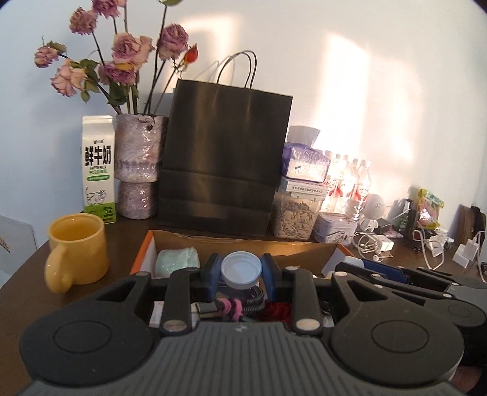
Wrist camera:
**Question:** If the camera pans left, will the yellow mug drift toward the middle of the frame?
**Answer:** yes

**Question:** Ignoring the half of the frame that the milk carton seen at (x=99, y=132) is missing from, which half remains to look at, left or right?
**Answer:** left

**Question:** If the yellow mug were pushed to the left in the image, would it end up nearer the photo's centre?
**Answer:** no

